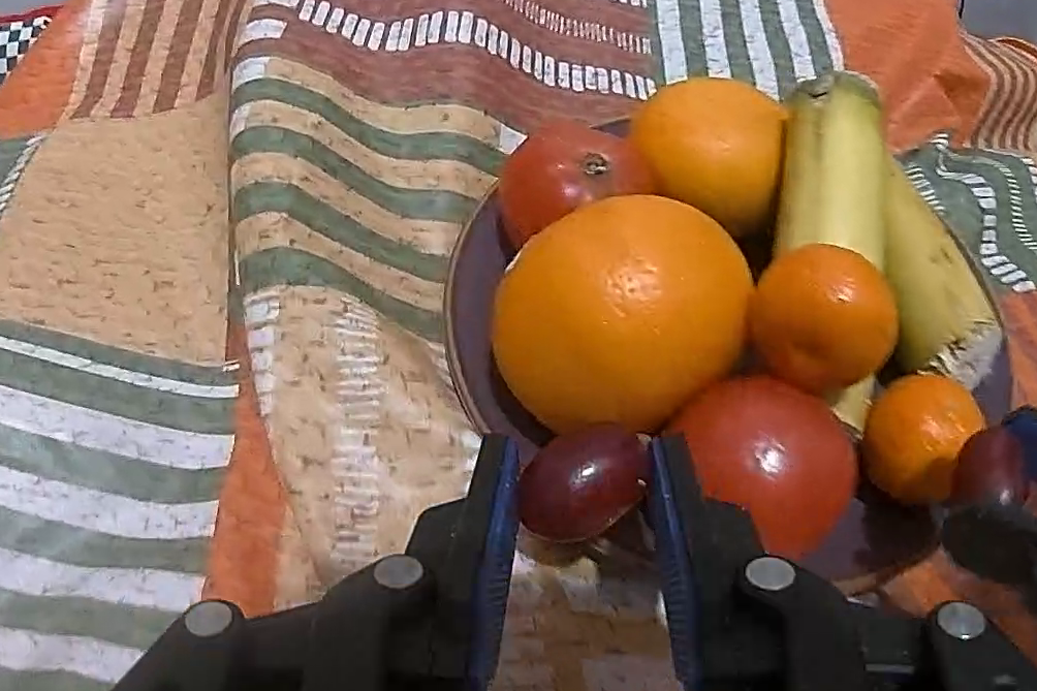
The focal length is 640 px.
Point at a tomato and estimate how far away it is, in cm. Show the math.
Location: (561, 167)
Edge pixels: (498, 200), (631, 145)
Size in pixels = √((631 - 498)² + (200 - 145)²) = 144 px
Real size ≈ 4.4 cm
Distance = focal length · real size / size in pixels = 640 · 4.4 / 144 = 19.6 cm
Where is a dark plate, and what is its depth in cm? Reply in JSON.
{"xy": [882, 536], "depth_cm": 15.0}
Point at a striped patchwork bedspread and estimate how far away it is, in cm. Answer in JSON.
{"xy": [142, 368], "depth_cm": 16.4}
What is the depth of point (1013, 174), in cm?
26.7
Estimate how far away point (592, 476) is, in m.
0.119
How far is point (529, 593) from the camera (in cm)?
13.3
